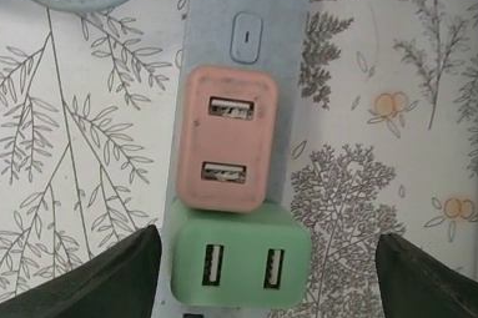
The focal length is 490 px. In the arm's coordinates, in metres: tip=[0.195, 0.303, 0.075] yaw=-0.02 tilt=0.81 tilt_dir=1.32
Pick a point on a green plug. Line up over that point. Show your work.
Green plug: pixel (240, 266)
Going straight down, the gripper lands at: (267, 241)
Offset right in the image ≈ -0.010 m
Offset up in the image ≈ -0.004 m
Image right, in the arm's axes = (cos(yaw), sin(yaw)) = (cos(-0.02), sin(-0.02)) = (1.000, -0.020)
Image up, in the arm's axes = (-sin(yaw), cos(yaw)) = (0.020, 1.000)
Move = offset right × image right + offset up × image up = -0.010 × (1.000, -0.020) + (-0.004) × (0.020, 1.000) = (-0.010, -0.004) m
Goal = tip + move = (0.195, 0.303) + (-0.010, -0.004) = (0.185, 0.299) m
Distance to move = √((-0.010)² + (-0.004)²) = 0.011 m
Already lined up (within 0.02 m)? 0.011 < 0.02, so yes
